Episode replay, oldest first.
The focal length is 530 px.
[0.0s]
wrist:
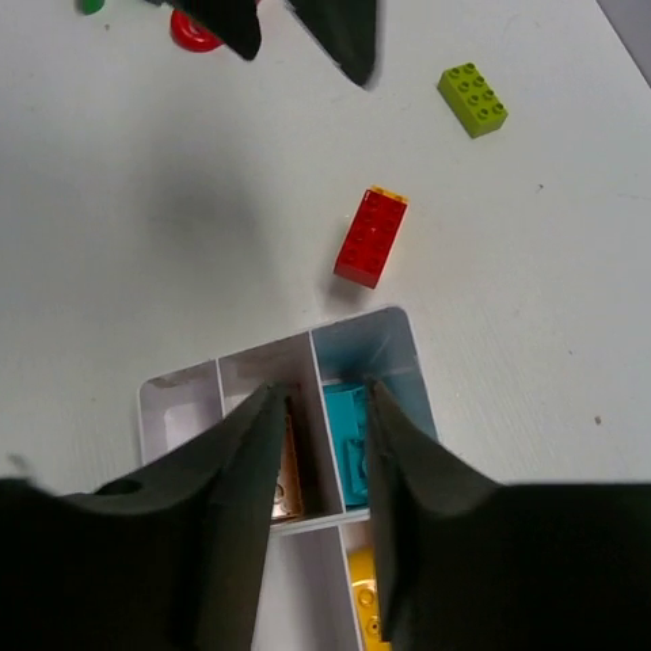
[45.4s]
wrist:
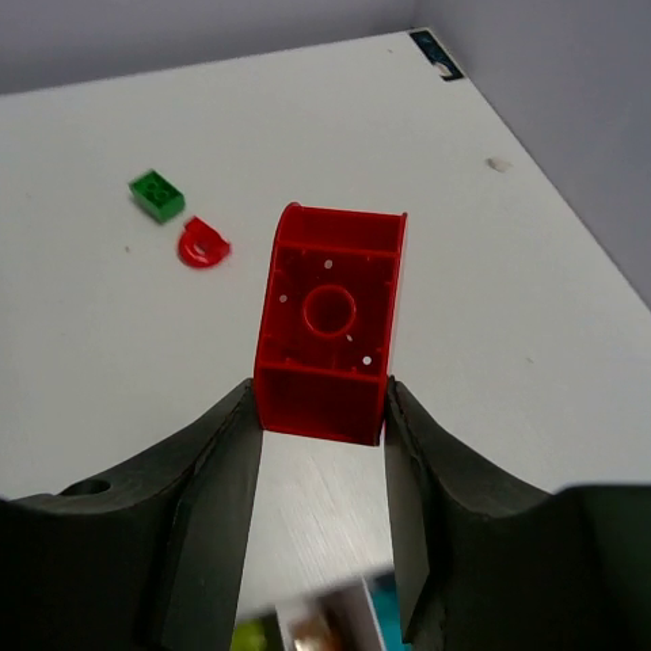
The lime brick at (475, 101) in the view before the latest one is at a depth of 46.7 cm.
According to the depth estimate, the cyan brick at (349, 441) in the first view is 28.9 cm from the camera.
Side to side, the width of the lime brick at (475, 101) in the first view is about 3.8 cm.
